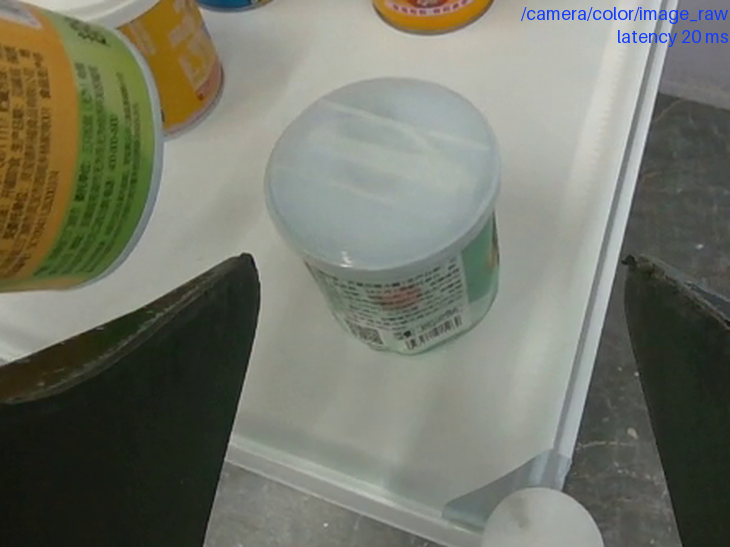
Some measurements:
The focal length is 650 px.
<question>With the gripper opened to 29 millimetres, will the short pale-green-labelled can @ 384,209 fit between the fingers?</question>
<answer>No</answer>
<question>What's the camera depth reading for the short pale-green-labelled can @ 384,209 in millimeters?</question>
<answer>173 millimetres</answer>
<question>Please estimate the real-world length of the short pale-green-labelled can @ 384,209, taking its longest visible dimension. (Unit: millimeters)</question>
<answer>88 millimetres</answer>
